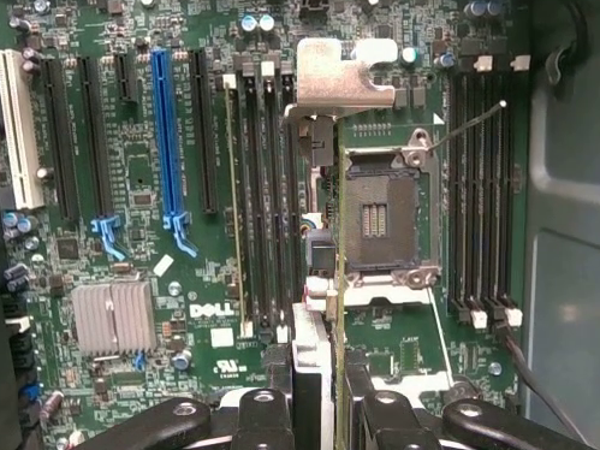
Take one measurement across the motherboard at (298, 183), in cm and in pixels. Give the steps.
Physical size ≈ 30.5 cm
Edges: (3, 215), (526, 159)
Size in pixels = √((526 − 3)² + (215 − 159)²) = 526 px
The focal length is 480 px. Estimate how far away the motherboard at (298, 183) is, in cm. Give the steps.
Distance = focal length × physical size ÷ size in pixels = 480 × 30.5 ÷ 526 = 27.8 cm
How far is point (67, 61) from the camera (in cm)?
26.3
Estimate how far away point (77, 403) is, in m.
0.30
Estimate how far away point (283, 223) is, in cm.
27.6
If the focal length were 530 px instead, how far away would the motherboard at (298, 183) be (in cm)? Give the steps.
Distance = focal length × physical size ÷ size in pixels = 530 × 30.5 ÷ 526 = 30.7 cm
